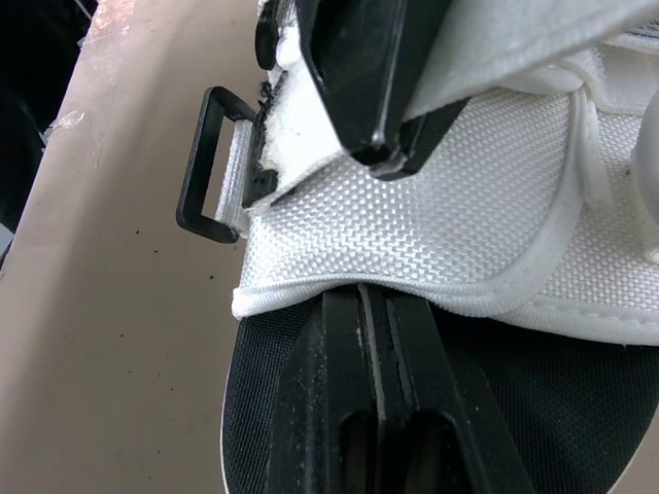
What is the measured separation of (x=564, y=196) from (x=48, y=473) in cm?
14.8

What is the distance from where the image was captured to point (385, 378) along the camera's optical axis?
6.0cm

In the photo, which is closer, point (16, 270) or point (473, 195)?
point (473, 195)

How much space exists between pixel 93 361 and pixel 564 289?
129 millimetres

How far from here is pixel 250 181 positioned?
92 mm

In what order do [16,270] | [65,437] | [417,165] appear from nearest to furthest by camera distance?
[417,165], [65,437], [16,270]

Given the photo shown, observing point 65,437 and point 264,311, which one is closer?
point 264,311

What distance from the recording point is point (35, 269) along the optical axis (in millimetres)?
143

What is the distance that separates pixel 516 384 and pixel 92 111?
0.195 m

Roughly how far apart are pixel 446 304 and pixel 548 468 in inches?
1.57

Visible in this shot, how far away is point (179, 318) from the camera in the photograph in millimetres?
125

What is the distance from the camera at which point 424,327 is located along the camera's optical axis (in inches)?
2.65

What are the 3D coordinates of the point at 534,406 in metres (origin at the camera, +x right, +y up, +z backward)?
(0.042, -0.032, -0.081)

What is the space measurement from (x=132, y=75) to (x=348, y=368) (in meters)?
0.185

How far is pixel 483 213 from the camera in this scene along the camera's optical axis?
0.077 meters

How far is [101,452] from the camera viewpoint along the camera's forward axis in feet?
0.361

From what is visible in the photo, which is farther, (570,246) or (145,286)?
(145,286)

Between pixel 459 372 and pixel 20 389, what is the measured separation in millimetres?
132

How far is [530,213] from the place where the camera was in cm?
8.0

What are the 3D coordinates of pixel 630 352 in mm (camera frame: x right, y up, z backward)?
(62, -22, -82)

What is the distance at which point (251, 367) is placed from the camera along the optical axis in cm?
9.4

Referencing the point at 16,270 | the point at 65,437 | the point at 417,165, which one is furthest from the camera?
the point at 16,270

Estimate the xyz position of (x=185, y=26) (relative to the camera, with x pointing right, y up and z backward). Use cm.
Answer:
(-7.1, 10.8, -19.6)
